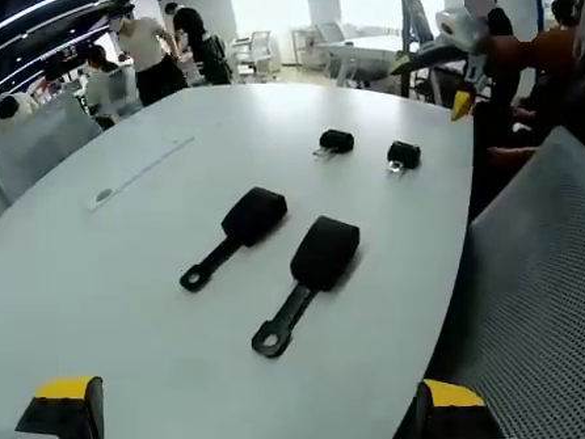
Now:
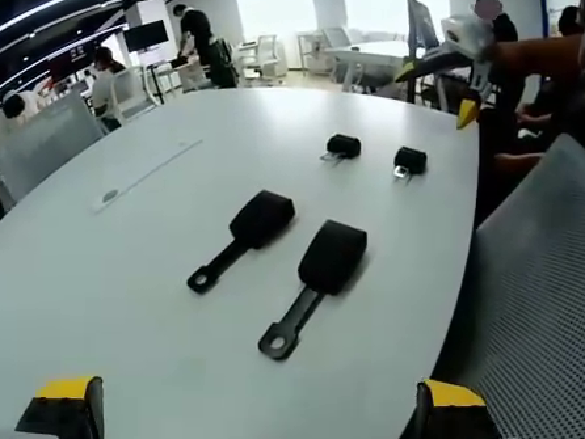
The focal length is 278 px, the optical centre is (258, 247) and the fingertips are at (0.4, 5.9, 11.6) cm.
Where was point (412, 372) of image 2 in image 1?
[406, 369]
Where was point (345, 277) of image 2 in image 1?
[338, 273]
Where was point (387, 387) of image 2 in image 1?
[381, 384]
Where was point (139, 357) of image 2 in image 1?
[135, 355]
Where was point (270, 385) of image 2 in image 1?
[265, 385]
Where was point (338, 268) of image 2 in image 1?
[330, 264]
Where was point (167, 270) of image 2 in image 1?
[160, 268]
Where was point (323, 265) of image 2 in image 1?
[315, 261]
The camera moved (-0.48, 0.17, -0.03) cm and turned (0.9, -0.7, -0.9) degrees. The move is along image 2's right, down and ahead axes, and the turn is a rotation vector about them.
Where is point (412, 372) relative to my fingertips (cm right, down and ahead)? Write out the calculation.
Same point in image 1: (406, 369)
Lens distortion: too large to triangulate
Estimated depth ≈ 19.4 cm
Right of the camera ≈ 13.2 cm
Down from the camera ≈ 10.7 cm
Offset = (right, down, depth) - fingertips = (13.2, 10.7, 19.4) - (0.4, 5.9, 11.6) = (12.8, 4.8, 7.8) cm
Between the fingers? no
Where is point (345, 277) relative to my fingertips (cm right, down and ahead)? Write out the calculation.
Same point in image 1: (338, 273)
Lens distortion: small
With the camera's turn undone = (338, 273) rotated by (-0.9, 0.7, 0.9) degrees = (341, 279)
Parallax in x = 341 - 345 = -4 px, too small to triangulate
Estimated depth ≈ 25.5 cm
Right of the camera ≈ 8.3 cm
Down from the camera ≈ 2.8 cm
Offset = (right, down, depth) - fingertips = (8.3, 2.8, 25.5) - (0.4, 5.9, 11.6) = (7.9, -3.1, 13.9) cm
Between the fingers? no
